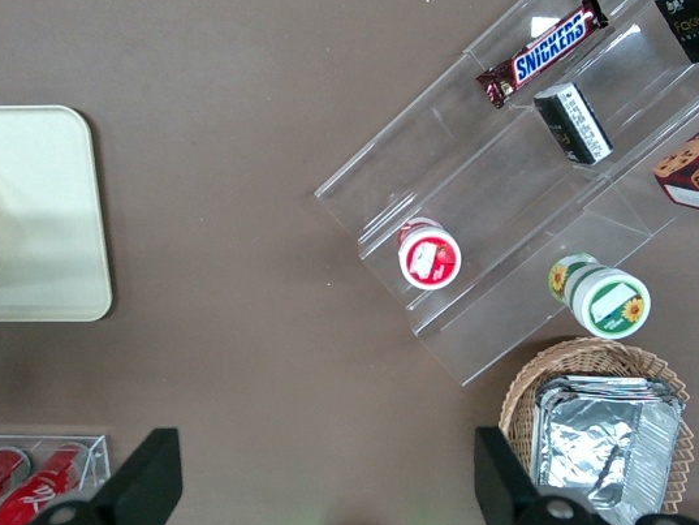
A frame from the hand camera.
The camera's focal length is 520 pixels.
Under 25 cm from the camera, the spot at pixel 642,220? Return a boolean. false
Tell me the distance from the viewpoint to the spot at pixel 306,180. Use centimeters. The spot at pixel 306,180 sits about 60 cm away.
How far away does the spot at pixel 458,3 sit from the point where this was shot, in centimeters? Somewhere near 54 cm.
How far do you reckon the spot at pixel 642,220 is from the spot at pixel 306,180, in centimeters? Roughly 37 cm in a straight line.
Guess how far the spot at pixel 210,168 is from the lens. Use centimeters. Estimated at 60 cm.
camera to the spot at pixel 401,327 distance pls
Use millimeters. Roughly 642 mm.
